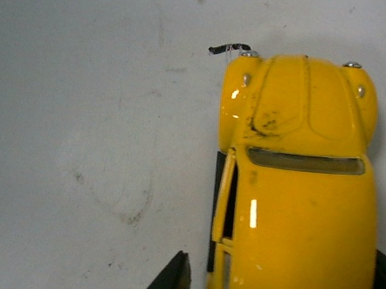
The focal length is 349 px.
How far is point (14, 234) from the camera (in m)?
0.12
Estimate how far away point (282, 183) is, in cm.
8.1
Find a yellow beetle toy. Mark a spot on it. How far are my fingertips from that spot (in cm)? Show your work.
Where the fingertips would meet: pixel (258, 256), depth ≈ 10.0 cm
Yellow beetle toy: pixel (296, 227), depth ≈ 7.8 cm
Forward = object depth - fingertip depth = 7.8 - 10.0 = -2.2 cm
Right of the fingertips ≈ 0.7 cm
Down from the fingertips ≈ -1.1 cm
Total distance = √(forward² + right² + down²) = √((-2.2)² + 0.7² + (-1.1)²) = 2.6 cm
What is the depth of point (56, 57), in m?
0.12
